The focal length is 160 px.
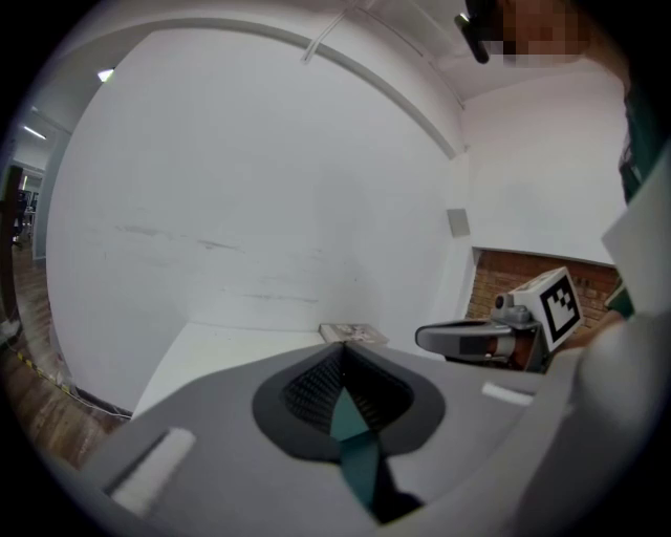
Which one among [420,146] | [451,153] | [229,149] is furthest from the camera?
[451,153]

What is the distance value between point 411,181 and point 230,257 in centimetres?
93.9

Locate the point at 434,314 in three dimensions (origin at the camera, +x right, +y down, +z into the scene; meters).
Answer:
(0.729, 0.352, 1.049)

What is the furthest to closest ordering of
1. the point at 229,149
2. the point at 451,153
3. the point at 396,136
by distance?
the point at 451,153 > the point at 396,136 > the point at 229,149

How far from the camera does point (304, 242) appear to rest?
22.17 inches

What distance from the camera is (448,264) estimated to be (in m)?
1.036

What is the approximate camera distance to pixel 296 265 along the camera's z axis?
0.562 meters

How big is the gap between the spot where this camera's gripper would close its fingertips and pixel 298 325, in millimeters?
542

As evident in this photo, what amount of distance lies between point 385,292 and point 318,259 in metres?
0.403

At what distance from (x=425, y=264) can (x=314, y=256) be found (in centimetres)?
72.0

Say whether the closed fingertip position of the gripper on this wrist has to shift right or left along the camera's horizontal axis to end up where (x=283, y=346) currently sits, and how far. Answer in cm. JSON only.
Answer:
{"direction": "left", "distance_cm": 18.6}

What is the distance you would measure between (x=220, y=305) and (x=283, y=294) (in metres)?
0.223

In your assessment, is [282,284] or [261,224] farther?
[282,284]

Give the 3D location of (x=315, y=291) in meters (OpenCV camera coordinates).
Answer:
(-0.086, 0.093, 0.609)

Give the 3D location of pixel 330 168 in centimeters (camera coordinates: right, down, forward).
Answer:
(-2.4, -38.8, 56.1)

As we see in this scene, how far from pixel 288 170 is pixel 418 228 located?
74.3 cm

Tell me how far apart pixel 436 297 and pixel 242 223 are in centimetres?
125.1

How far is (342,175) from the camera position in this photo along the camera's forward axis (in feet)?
1.927

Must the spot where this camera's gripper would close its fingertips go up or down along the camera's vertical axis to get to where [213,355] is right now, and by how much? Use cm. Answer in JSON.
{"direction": "down", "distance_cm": 18.3}

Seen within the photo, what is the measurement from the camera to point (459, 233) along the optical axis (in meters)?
0.988

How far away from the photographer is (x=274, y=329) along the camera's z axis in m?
0.551

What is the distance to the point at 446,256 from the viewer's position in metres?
1.036

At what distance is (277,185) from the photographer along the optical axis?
48.6 centimetres

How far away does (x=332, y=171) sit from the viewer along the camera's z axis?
56.7 centimetres

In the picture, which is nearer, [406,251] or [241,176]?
[241,176]

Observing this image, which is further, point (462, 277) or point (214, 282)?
point (462, 277)

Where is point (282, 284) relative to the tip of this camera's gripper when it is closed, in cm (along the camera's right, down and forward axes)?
(-20.3, 1.0, 43.8)
